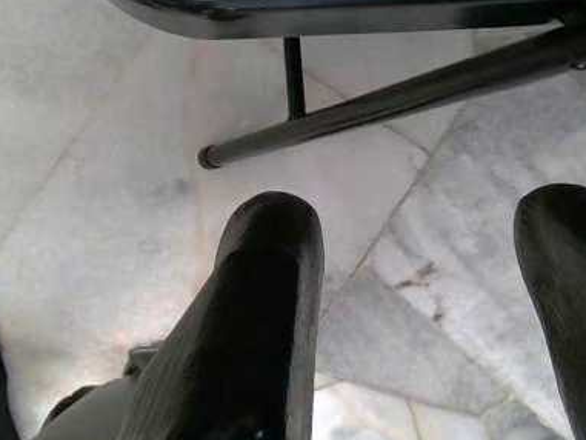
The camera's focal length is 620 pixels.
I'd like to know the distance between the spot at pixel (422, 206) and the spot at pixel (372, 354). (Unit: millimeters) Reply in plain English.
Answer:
The actual distance between the spot at pixel (422, 206) and the spot at pixel (372, 354) is close to 166mm.
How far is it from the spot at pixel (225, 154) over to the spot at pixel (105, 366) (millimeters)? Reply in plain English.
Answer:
The distance from the spot at pixel (225, 154) to the spot at pixel (105, 366) is 255mm.
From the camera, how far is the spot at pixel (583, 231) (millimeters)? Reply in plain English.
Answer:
The spot at pixel (583, 231) sits 81mm from the camera.
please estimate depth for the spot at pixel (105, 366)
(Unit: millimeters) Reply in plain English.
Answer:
The camera sees the spot at pixel (105, 366) at a depth of 663mm.
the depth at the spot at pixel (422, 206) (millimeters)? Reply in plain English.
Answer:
The range from the camera to the spot at pixel (422, 206) is 664mm.
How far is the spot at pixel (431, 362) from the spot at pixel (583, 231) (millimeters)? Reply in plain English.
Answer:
The spot at pixel (431, 362) and the spot at pixel (583, 231) sit about 616mm from each other.
